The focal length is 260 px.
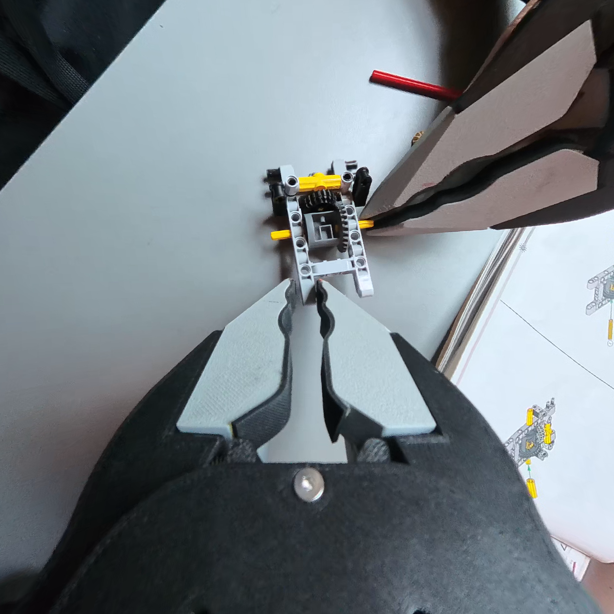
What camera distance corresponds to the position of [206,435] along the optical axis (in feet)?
0.206

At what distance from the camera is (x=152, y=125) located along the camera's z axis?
0.495 feet

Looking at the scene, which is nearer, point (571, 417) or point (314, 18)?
point (314, 18)

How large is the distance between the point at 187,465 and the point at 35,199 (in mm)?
181

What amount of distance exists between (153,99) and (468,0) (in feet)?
0.706

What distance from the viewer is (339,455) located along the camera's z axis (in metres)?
0.173

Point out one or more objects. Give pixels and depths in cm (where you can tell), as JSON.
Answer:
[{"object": "red axle", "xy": [412, 86], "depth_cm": 16.6}, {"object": "small tan gear", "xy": [417, 135]}]

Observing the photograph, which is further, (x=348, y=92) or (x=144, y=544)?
(x=348, y=92)

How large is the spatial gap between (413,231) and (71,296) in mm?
200

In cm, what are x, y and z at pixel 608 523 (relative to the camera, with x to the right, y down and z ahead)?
(21.5, 15.4, 18.4)

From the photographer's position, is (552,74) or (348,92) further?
(348,92)

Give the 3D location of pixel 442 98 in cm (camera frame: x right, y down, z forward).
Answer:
(9.1, -13.9, 17.2)

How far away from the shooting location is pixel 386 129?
169 millimetres

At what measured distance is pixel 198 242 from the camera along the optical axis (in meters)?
0.157

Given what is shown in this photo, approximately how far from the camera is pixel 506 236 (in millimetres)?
182

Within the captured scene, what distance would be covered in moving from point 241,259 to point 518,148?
0.154m

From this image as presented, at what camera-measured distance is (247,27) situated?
15.5cm

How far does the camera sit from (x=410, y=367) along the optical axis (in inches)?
3.21
